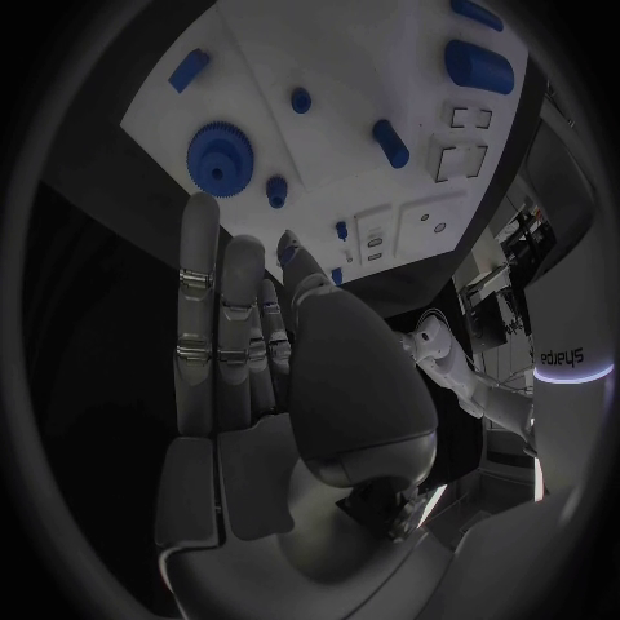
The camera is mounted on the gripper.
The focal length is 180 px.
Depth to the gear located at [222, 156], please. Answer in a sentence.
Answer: From the viewpoint of this photo, the gear located at [222, 156] is 112 millimetres away.
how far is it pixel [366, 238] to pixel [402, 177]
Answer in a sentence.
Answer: Measured point to point, pixel [366, 238] and pixel [402, 177] are 94 millimetres apart.
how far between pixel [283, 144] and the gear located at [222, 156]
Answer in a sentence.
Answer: The distance of pixel [283, 144] from the gear located at [222, 156] is about 55 millimetres.
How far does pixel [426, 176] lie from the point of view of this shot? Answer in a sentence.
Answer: In this image, the depth of pixel [426, 176] is roughly 161 millimetres.
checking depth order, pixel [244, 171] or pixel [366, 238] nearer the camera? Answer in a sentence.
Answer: Of pixel [244, 171] and pixel [366, 238], the lower depth value goes to pixel [244, 171].
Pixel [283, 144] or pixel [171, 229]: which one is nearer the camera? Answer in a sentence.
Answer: Comparing how far pixel [283, 144] and pixel [171, 229] are from the camera, the nearer is pixel [283, 144].
